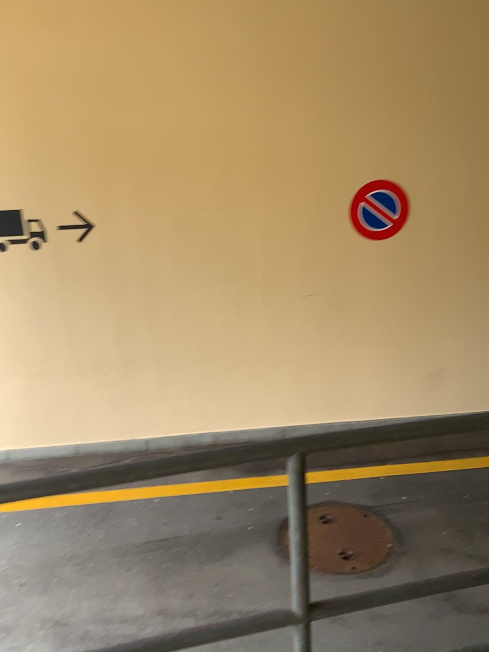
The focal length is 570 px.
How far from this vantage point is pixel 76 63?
4.33 meters

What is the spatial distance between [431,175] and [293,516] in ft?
13.0

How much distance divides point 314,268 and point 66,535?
2.83 meters

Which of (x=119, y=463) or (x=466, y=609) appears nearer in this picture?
(x=119, y=463)

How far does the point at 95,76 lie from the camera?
436 cm

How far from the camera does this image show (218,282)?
4853 mm

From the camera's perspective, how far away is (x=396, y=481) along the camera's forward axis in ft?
14.7

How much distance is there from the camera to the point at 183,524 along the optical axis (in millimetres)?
4130

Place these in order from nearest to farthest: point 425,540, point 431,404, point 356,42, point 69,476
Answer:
point 69,476
point 425,540
point 356,42
point 431,404

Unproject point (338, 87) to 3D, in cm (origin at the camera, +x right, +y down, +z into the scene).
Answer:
(74, -189, 445)

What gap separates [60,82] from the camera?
14.3ft

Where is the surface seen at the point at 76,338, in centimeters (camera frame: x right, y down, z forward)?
(-146, 10, 494)

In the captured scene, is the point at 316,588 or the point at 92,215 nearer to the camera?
the point at 316,588

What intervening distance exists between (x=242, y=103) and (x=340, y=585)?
3531mm

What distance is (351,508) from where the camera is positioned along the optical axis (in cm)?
417

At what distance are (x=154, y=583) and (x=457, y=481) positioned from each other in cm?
240

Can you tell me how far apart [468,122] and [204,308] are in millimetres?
2660

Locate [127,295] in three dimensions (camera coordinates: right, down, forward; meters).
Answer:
(-1.00, -0.26, 4.85)

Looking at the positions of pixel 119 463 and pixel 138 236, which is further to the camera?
pixel 138 236

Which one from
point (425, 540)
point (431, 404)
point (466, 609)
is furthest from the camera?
point (431, 404)

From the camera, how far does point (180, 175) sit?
181 inches

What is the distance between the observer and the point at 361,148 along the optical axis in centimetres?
459

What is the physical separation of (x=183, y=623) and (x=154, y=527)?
3.37 feet
